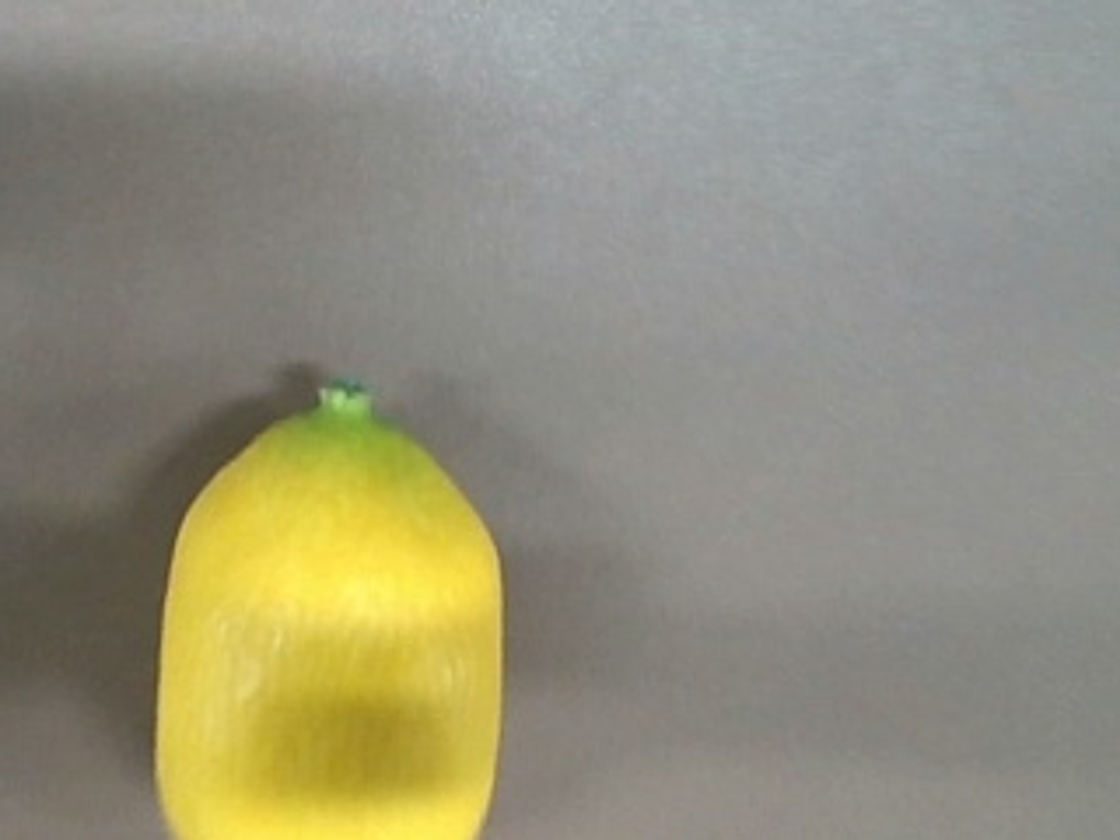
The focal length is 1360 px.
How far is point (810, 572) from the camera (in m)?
0.260
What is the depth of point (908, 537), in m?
0.258
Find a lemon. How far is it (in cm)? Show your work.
Location: (330, 708)
Edges: (163, 649), (499, 659)
Size in the image = sqrt((499 - 163)**2 + (659 - 649)**2) = 336 px
True size ~ 5.3 cm
Depth = focal length * true size / size in the image = 1360 * 5.3 / 336 = 21.5 cm
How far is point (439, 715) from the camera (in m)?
0.209
